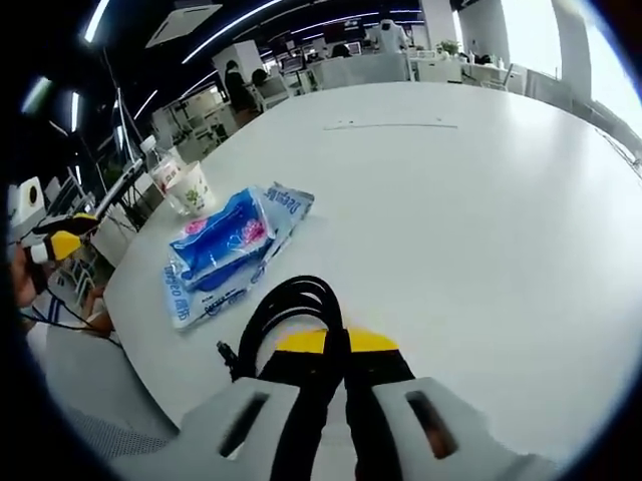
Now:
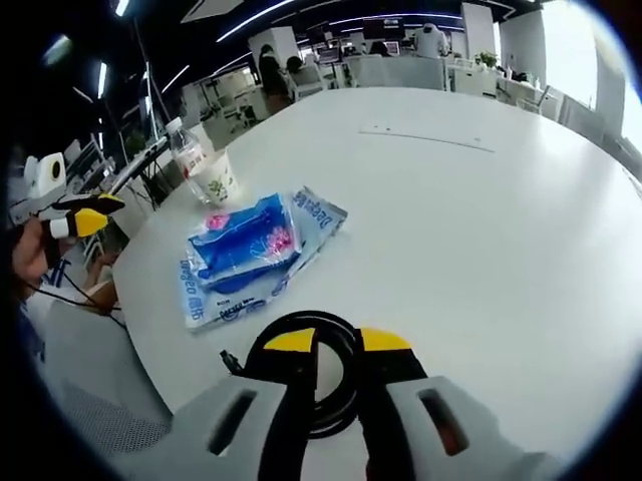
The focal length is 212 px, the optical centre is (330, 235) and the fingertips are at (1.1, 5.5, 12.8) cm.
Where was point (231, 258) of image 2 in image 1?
[210, 255]
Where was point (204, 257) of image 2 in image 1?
[185, 259]
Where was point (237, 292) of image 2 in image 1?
[219, 286]
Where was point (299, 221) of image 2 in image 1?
[271, 212]
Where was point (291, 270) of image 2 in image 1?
[266, 256]
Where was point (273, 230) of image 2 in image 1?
[247, 223]
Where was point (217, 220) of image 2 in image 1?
[195, 225]
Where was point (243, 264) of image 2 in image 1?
[222, 258]
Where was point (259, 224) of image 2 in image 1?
[233, 219]
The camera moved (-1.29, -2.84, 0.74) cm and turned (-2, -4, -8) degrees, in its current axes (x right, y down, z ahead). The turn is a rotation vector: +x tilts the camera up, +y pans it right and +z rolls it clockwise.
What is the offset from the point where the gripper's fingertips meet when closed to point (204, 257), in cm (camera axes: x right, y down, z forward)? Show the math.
In image 1: (185, 259)
Lens distortion: too large to triangulate
Estimated depth ≈ 21.9 cm
Right of the camera ≈ -15.0 cm
Down from the camera ≈ 2.6 cm
Offset = (right, down, depth) - fingertips = (-15.0, 2.6, 21.9) - (1.1, 5.5, 12.8) = (-16.1, -2.9, 9.1) cm
If I closed now, would that point be between the fingertips? no
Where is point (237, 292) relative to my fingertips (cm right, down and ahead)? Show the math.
In image 1: (219, 286)
Lens distortion: large, but it mostly cancels out here
With the camera's turn undone = (219, 286) rotated by (2, 4, 8) degrees = (233, 262)
Parallax in y = 262 - 292 = -30 px
Pixels from centre = 262 - 235 = 27 px
Depth = (focal length * move down - pixels from centre * move ahead) / parallax = (212 * (-2.84) - 27 * 0.74) / (-30) = (-602.08 - 19.98) / (-30) = -622.06 / (-30) = 20.7 cm
Right of the camera ≈ -10.1 cm
Down from the camera ≈ 6.2 cm
Offset = (right, down, depth) - fingertips = (-10.1, 6.2, 20.7) - (1.1, 5.5, 12.8) = (-11.2, 0.7, 7.9) cm
If I closed now, would that point be between the fingertips? no
